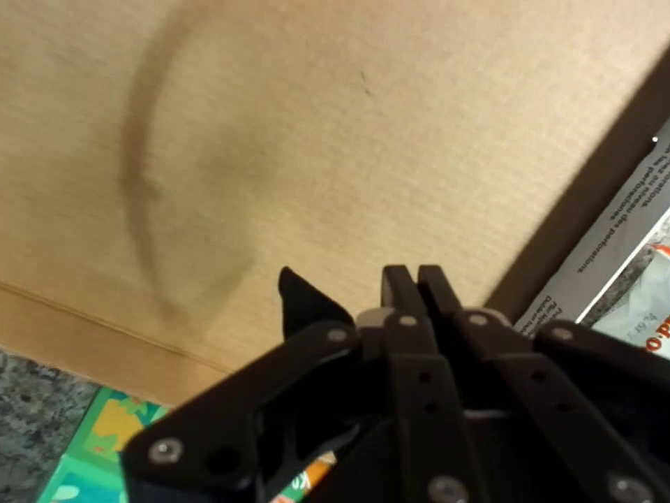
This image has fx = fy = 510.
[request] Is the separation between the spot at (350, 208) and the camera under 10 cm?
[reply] no
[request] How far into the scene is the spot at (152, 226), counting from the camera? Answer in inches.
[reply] It's about 10.8 in away.
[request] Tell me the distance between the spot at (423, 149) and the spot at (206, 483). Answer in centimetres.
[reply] It's about 21.0 cm.
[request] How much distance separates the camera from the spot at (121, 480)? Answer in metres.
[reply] The camera is 0.077 m from the spot at (121, 480).
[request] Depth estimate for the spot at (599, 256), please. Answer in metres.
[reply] Somewhere near 0.267 m.
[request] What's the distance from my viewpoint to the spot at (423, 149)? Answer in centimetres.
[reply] 26.2 cm.
